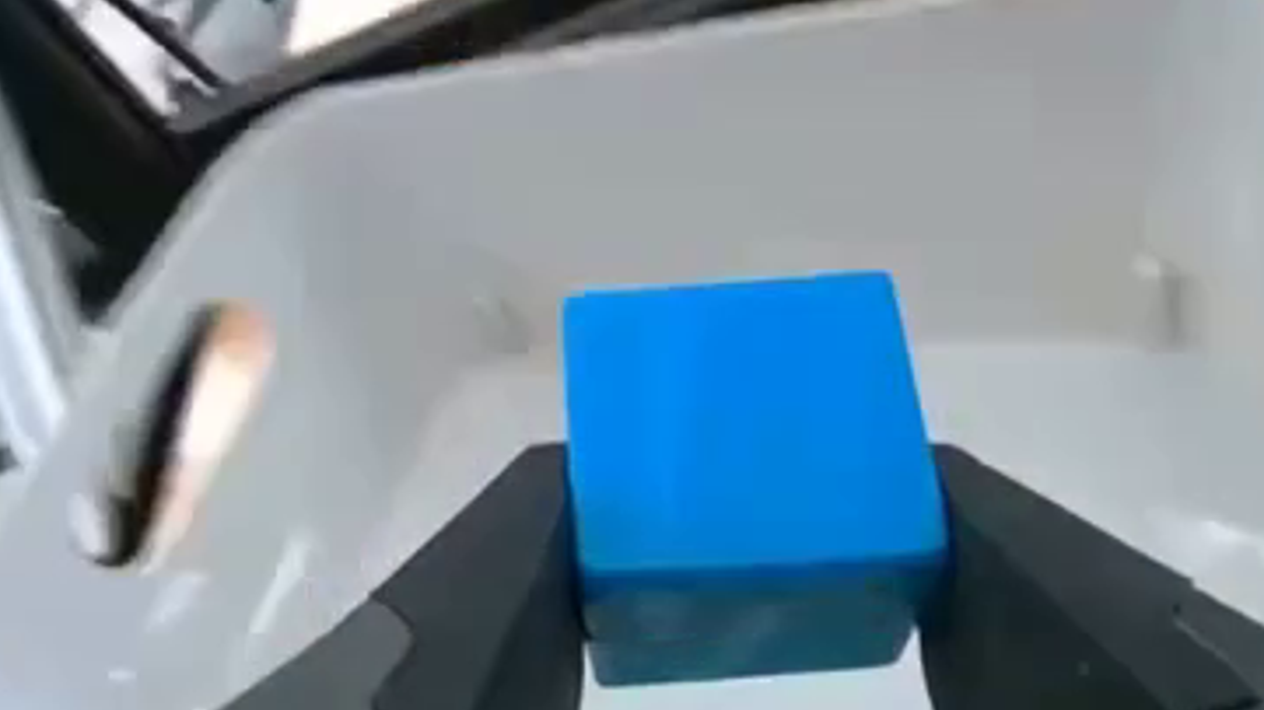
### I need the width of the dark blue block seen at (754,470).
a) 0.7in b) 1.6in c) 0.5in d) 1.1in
d)

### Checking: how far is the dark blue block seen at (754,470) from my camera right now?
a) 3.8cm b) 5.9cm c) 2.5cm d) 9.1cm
d)

